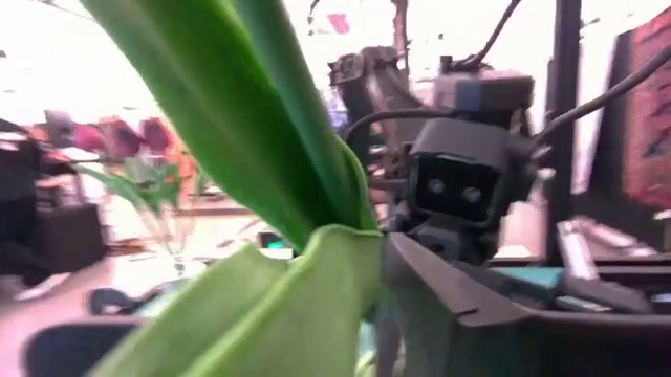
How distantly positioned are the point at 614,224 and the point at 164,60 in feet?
10.801

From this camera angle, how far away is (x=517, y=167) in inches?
6.92

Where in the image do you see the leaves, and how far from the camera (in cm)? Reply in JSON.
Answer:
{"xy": [284, 157], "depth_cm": 12.2}

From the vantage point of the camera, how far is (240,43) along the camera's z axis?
10.4 centimetres

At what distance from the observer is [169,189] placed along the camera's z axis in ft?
1.607

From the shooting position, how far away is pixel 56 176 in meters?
3.436

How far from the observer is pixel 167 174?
1.575 ft

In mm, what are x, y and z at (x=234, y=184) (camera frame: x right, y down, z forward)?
(-37, -2, 123)

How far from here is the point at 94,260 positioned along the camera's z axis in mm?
3370

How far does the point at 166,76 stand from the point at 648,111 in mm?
2982

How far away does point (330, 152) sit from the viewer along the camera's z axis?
0.395 ft

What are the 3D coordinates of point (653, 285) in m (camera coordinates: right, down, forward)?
(0.528, 0.157, 0.561)

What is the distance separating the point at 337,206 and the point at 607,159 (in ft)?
10.855

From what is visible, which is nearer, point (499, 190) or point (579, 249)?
point (499, 190)

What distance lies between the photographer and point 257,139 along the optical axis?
0.380ft

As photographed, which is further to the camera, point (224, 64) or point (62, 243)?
point (62, 243)

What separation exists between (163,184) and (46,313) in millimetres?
2867

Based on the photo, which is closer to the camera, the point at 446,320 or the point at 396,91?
the point at 446,320
